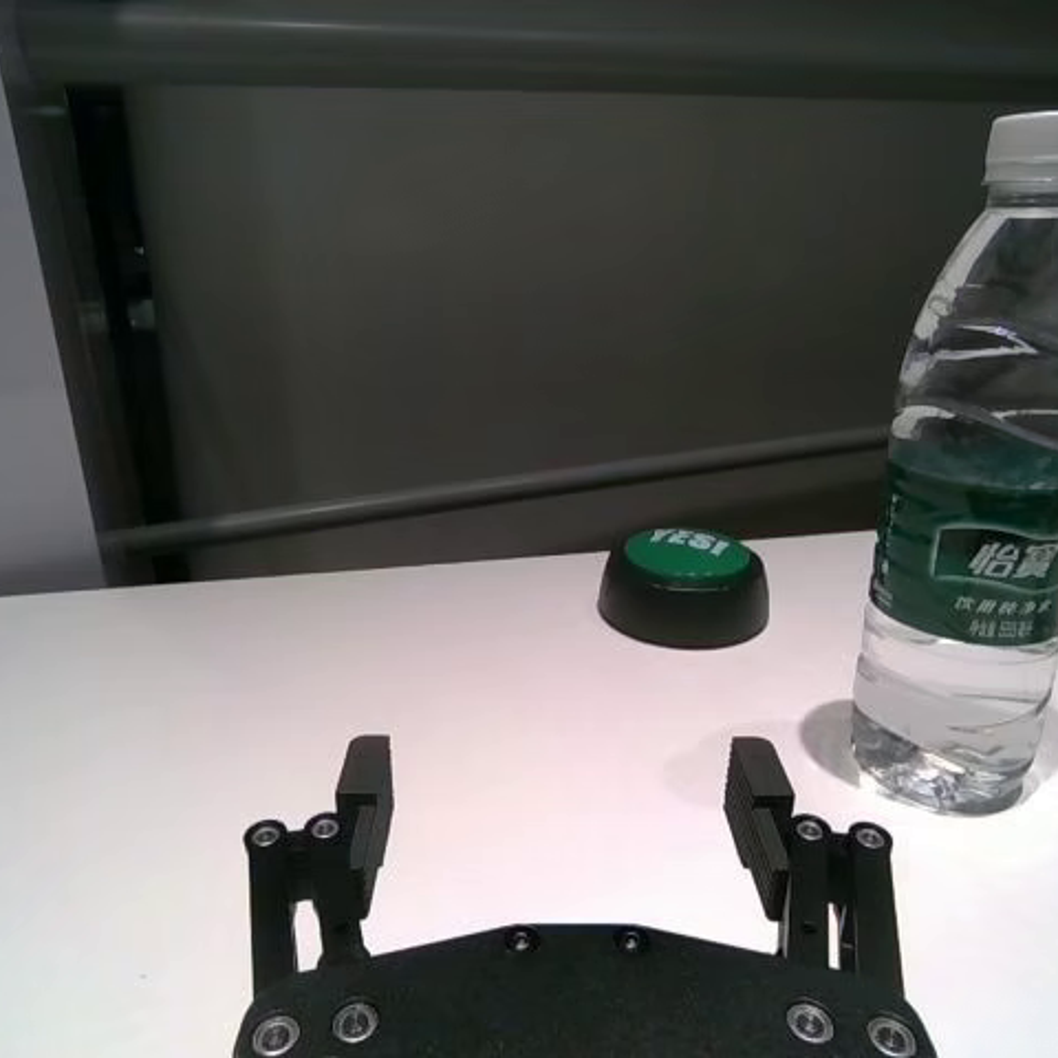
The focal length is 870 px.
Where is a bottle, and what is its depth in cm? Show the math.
Location: (1010, 375)
Opposite edges: (941, 810), (1053, 114)
Size in the image = sqrt((1053 - 941)^2 + (810 - 114)^2) = 705 px
Real size: about 22.1 cm
Distance = focal length * real size / size in the image = 870 * 22.1 / 705 = 27.3 cm
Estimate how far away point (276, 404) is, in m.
0.849
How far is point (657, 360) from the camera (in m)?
0.969
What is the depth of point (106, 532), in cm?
53.9
